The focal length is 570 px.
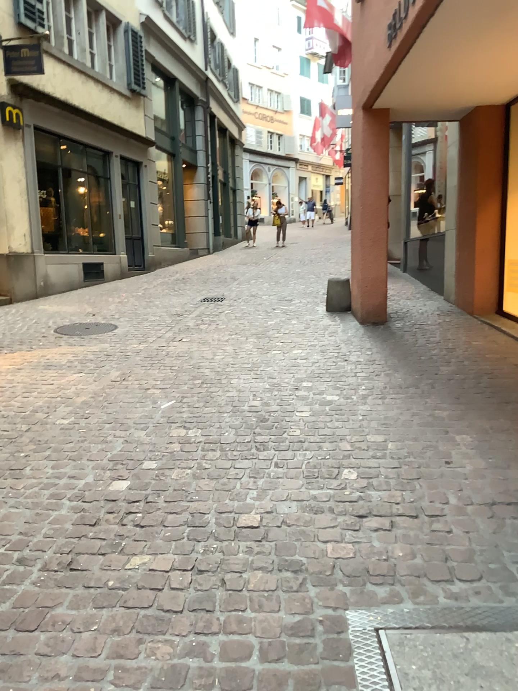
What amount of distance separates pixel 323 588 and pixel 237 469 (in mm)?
1012

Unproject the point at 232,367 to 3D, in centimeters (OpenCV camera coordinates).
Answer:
(-21, 24, 473)

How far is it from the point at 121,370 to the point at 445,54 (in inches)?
140

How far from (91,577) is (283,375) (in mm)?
2572

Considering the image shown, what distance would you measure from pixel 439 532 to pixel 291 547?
60 cm

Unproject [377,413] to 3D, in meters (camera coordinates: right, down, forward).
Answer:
(0.74, 0.47, 3.56)

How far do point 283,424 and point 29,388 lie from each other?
6.90 feet

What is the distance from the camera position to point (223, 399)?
396 cm

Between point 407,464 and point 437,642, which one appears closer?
point 437,642

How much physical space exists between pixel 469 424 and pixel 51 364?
346cm

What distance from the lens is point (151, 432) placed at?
345cm

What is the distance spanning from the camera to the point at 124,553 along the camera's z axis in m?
2.22

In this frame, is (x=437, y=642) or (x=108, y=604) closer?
(x=437, y=642)

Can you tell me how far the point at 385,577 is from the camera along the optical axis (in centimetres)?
202

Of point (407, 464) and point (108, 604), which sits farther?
point (407, 464)

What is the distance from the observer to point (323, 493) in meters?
2.61

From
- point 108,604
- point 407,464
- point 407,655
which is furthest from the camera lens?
point 407,464

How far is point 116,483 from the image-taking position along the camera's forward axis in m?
2.81

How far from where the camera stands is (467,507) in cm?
243

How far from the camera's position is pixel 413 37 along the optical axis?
3928 millimetres

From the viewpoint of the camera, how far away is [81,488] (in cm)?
277

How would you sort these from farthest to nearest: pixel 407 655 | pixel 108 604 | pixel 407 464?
pixel 407 464 → pixel 108 604 → pixel 407 655

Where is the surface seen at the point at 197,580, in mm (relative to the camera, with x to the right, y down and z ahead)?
(-216, 860, 2037)
